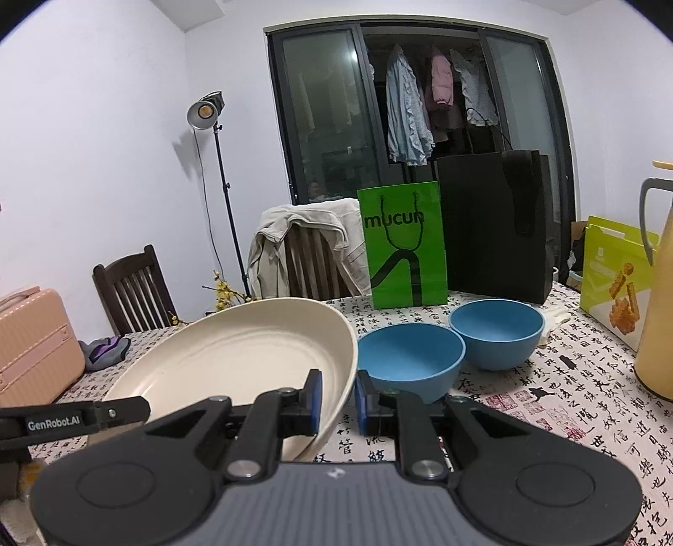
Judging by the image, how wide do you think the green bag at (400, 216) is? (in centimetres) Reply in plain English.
That'd be about 17.0 cm.
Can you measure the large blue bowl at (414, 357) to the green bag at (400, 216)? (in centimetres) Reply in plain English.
~32.1 cm
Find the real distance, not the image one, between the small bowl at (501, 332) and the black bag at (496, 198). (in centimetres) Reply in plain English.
About 30.8 cm apart.
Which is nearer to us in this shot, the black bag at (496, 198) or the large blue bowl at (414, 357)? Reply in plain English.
The large blue bowl is in front.
